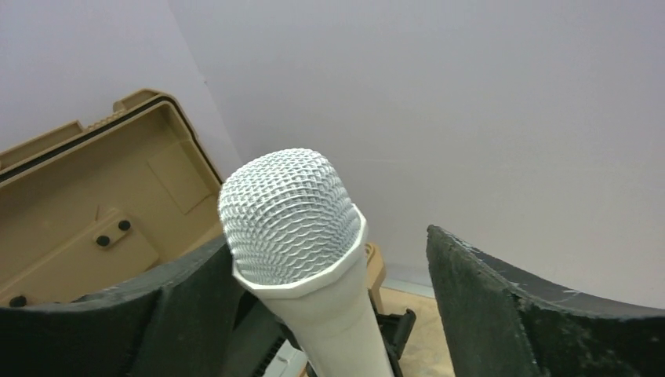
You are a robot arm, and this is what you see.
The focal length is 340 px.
Taking depth into account, the point at column 526, row 354 and the point at column 124, row 319 are 81 millimetres apart.
In this photo, of the point at column 334, row 81 and the point at column 124, row 319, the more distant one is the point at column 334, row 81.
The camera is separated from the point at column 194, row 159 by 499 millimetres.
Of the point at column 526, row 354 and the point at column 157, row 208, the one sitting further away is the point at column 157, row 208.
The point at column 497, row 103 appears at a camera distance of 366 millimetres.
